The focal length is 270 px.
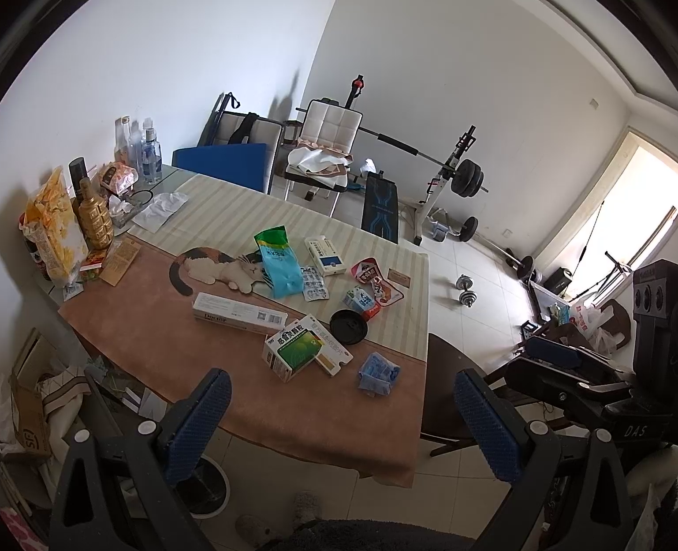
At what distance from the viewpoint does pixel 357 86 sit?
166.2cm

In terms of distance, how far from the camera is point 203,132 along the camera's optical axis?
3.567 ft

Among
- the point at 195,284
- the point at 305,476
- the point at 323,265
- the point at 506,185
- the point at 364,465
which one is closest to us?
the point at 364,465

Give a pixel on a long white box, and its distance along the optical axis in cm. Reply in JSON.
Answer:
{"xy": [237, 315], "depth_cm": 53.2}

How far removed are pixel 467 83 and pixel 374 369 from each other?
2287 millimetres

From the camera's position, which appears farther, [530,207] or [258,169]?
[530,207]

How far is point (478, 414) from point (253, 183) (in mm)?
1317

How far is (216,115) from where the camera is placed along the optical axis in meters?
1.079

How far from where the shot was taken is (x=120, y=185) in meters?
0.608

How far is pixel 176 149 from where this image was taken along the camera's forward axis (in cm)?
96.2

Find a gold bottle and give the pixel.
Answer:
[95, 217]

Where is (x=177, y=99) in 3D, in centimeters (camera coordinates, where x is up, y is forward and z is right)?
(71.7, 77.3, -64.3)

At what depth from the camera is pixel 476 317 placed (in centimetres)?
185.6

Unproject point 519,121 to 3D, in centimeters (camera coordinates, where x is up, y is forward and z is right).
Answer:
(135.9, 168.4, 155.5)

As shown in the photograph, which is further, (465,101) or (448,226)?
(448,226)

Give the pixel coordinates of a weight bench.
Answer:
(445,181)

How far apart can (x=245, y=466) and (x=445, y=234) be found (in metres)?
2.309

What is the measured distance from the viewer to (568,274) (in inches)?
95.02

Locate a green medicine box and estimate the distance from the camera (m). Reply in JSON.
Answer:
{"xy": [292, 351], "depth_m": 0.478}

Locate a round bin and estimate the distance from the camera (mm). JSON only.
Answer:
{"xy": [206, 485], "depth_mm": 682}

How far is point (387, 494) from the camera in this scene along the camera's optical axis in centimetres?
91.5

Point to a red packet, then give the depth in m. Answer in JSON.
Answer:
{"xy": [374, 278], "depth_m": 0.740}

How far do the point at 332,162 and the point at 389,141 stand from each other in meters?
0.531
